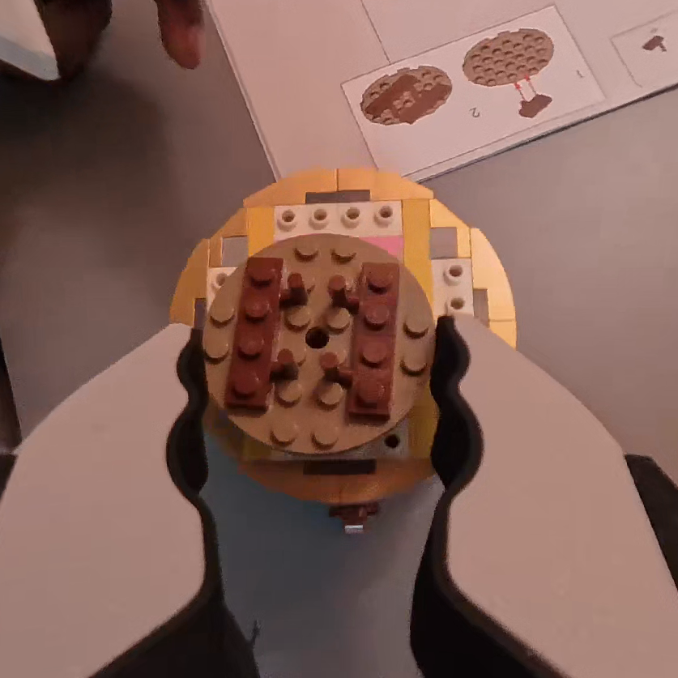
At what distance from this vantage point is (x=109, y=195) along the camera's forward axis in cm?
24.3

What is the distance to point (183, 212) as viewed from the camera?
239 mm

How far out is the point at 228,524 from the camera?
20.6 centimetres

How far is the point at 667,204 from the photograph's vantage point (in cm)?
22.7

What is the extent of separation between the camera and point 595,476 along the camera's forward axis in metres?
0.09

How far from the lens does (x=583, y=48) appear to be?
0.810 feet

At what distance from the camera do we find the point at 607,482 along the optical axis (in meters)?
0.09

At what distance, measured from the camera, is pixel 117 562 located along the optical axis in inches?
2.87

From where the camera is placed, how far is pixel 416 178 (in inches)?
9.30
